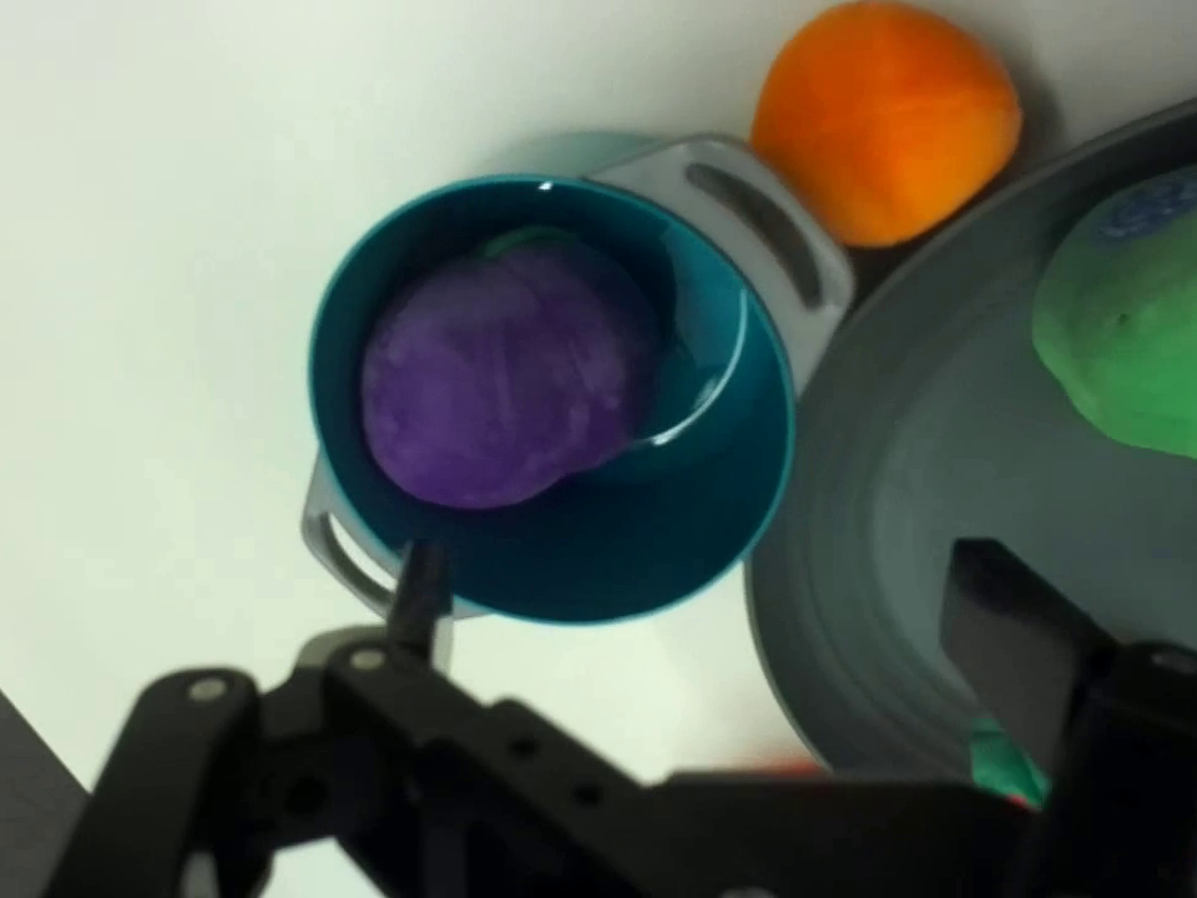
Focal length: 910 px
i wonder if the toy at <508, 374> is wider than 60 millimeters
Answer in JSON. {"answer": true}
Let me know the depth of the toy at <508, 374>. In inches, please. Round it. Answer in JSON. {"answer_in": 9}
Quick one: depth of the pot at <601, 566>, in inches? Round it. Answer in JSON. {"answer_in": 10}
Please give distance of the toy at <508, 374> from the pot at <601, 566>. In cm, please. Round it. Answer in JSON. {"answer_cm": 6}
